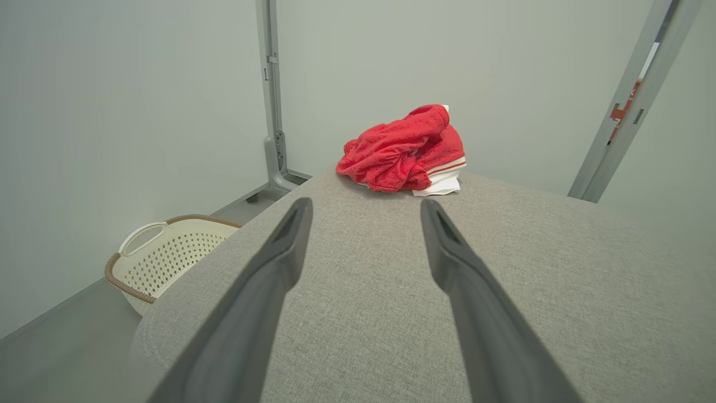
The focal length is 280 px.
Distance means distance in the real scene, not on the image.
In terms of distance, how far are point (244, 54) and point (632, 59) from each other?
37.20 inches

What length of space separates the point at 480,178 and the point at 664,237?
262 millimetres

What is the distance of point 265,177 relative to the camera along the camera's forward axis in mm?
997

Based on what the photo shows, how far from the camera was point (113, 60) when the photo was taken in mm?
492

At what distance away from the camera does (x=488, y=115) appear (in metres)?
0.731

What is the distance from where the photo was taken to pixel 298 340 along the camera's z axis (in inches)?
8.94

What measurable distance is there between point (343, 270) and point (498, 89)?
658 mm

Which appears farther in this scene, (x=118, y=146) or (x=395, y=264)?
(x=118, y=146)

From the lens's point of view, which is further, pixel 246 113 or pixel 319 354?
pixel 246 113

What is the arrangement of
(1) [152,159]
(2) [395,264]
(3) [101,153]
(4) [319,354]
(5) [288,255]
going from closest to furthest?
(5) [288,255] < (4) [319,354] < (2) [395,264] < (3) [101,153] < (1) [152,159]

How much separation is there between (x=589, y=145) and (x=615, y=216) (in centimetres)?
34.5

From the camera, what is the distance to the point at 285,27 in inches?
34.38

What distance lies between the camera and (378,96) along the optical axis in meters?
0.838

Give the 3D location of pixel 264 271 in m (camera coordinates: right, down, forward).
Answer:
(-0.025, 0.020, 0.071)

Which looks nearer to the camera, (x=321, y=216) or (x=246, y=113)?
(x=321, y=216)

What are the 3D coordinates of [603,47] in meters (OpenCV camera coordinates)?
(0.542, -0.322, 0.574)

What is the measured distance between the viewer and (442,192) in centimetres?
41.8

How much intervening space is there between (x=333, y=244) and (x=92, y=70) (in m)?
0.553

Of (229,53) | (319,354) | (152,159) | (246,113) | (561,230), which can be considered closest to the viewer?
(319,354)

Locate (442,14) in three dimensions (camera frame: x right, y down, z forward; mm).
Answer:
(214, -452, 679)

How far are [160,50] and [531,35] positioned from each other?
830mm

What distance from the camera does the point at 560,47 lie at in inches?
23.94

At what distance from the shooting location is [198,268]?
11.58 inches
